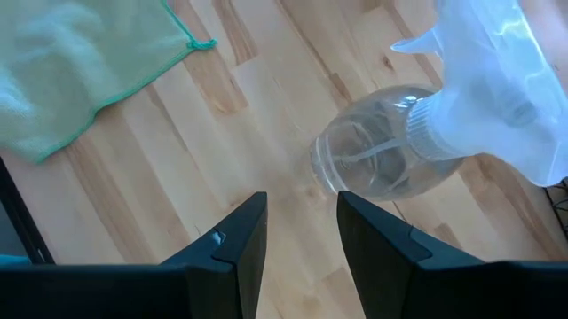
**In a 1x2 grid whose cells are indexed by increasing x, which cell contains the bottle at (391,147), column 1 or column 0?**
Column 1.

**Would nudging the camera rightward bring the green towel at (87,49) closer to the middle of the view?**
No.

